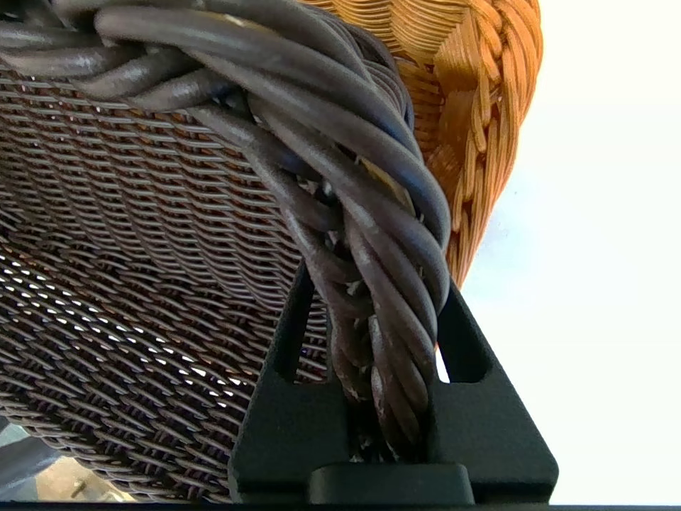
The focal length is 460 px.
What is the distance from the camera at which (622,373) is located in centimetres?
27.2

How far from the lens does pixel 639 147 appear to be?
0.230 meters

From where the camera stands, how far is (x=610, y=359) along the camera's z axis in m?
0.272

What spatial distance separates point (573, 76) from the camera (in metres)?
0.229

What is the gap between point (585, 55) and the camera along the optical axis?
0.734 feet

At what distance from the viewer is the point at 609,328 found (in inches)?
10.48

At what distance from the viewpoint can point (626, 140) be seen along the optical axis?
0.231 metres

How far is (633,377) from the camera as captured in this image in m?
0.271

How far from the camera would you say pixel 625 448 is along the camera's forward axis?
28.8 centimetres
